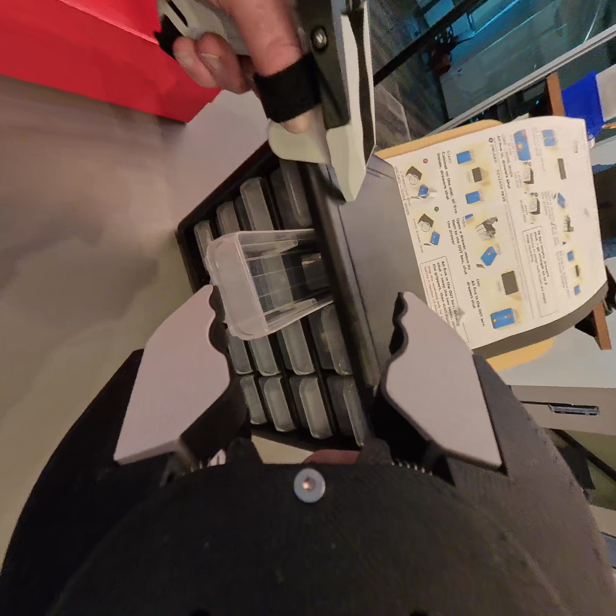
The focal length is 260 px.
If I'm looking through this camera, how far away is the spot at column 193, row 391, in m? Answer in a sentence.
From the lens, the spot at column 193, row 391 is about 0.071 m away.
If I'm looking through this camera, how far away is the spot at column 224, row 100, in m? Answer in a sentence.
From the lens, the spot at column 224, row 100 is about 0.404 m away.
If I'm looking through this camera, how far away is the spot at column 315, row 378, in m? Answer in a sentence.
From the lens, the spot at column 315, row 378 is about 0.229 m away.
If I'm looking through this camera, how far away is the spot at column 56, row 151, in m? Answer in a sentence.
From the lens, the spot at column 56, row 151 is about 0.244 m away.
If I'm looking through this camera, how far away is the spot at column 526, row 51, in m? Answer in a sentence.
From the lens, the spot at column 526, row 51 is about 4.094 m away.
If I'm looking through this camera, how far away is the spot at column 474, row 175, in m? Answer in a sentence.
From the lens, the spot at column 474, row 175 is about 0.347 m away.
